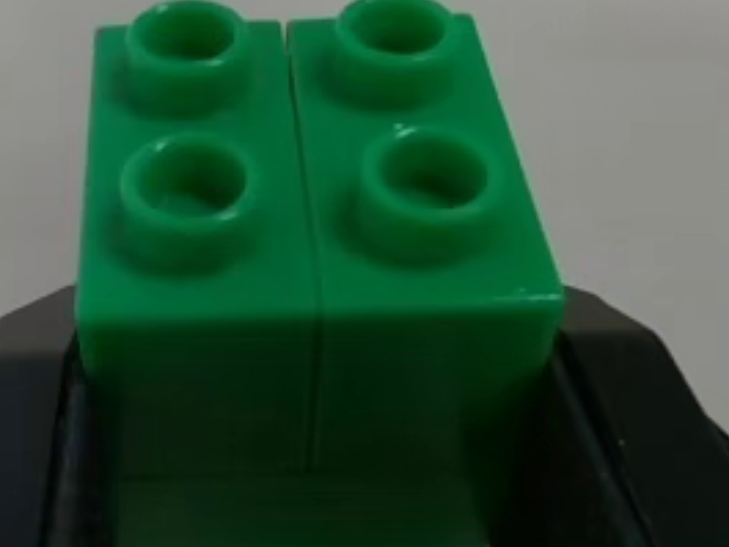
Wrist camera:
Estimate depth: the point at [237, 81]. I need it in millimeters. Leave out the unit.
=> 86
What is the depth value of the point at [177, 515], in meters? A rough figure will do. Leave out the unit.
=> 0.09
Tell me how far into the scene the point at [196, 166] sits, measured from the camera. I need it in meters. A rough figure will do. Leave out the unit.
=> 0.08
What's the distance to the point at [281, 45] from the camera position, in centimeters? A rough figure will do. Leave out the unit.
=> 9
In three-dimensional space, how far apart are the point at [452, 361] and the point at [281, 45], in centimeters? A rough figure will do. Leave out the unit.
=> 3
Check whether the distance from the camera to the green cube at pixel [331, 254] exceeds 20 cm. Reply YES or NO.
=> NO
